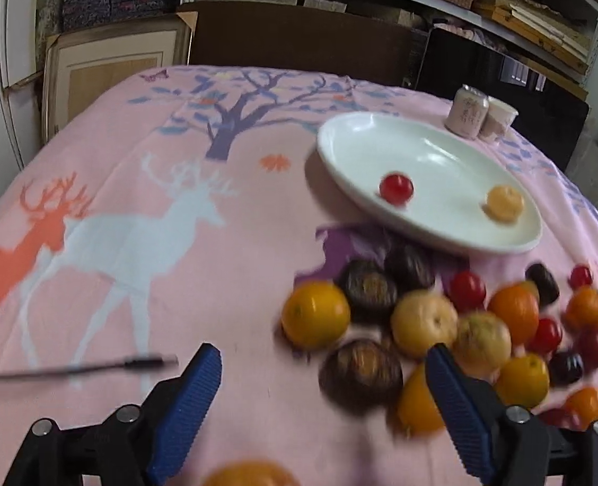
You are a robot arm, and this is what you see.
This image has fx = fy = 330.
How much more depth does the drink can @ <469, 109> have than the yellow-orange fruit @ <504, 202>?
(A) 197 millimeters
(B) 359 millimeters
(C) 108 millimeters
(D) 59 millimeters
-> (A)
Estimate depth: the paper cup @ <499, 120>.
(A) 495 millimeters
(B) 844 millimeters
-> (A)
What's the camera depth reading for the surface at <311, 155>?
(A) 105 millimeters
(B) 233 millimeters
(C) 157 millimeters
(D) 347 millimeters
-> (D)
